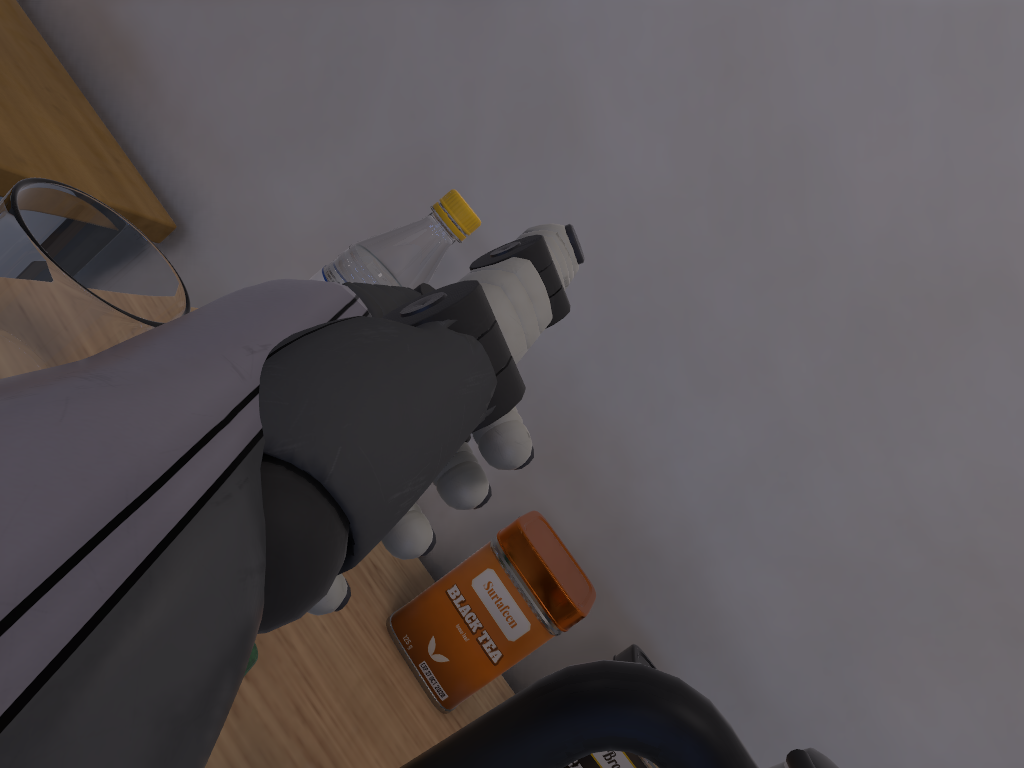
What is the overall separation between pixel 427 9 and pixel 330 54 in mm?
95

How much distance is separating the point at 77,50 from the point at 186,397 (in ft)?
2.489

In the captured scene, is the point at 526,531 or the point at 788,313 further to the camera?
the point at 788,313

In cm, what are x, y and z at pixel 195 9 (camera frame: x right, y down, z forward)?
(-29.2, -34.6, 61.5)

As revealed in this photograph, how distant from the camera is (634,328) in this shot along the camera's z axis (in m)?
0.537

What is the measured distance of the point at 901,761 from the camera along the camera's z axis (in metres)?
0.497

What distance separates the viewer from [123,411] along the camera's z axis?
0.062 meters

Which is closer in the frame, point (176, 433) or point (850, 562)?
point (176, 433)

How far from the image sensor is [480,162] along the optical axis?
0.562 m

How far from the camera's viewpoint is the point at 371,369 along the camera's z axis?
0.287 feet

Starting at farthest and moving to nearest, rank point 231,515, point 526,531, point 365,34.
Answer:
point 365,34, point 526,531, point 231,515

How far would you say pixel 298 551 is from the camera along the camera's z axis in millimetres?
73

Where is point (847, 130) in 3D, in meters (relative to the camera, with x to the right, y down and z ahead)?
(0.255, -0.193, 0.507)

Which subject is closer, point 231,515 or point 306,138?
point 231,515

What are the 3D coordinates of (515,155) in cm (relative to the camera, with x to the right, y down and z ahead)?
(0.3, -19.1, 55.6)

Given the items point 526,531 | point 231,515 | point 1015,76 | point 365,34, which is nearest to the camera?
point 231,515

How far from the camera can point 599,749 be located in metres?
0.187

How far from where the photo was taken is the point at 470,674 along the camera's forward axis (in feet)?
1.407

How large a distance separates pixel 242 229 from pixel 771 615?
0.555 meters

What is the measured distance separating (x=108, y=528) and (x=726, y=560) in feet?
1.723

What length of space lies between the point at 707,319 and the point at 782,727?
0.321m

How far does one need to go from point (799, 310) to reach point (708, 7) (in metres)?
0.251

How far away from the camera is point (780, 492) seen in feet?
1.688
